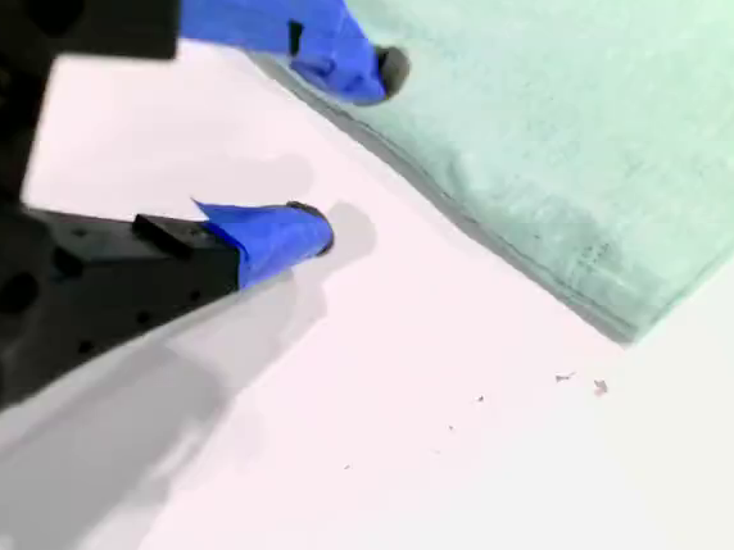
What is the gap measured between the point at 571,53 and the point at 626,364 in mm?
112

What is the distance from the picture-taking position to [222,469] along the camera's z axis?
128 millimetres

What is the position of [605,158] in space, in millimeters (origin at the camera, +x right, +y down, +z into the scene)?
(65, -35, 149)

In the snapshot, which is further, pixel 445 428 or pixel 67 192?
pixel 67 192

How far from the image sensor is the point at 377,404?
128mm

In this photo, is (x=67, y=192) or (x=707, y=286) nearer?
(x=707, y=286)

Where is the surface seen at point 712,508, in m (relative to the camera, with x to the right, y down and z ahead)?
(0.066, 0.049, 0.108)

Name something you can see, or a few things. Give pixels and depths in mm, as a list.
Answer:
- t-shirt [590, 83]: 165 mm

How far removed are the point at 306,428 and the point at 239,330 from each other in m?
0.034

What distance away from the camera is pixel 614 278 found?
13.0 cm

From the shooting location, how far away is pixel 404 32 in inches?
7.45

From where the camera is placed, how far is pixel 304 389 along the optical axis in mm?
134

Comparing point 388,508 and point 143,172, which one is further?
point 143,172

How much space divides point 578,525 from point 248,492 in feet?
0.223

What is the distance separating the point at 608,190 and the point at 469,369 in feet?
0.212

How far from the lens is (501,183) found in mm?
150

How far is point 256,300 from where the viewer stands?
0.491 feet

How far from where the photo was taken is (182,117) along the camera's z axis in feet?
0.635
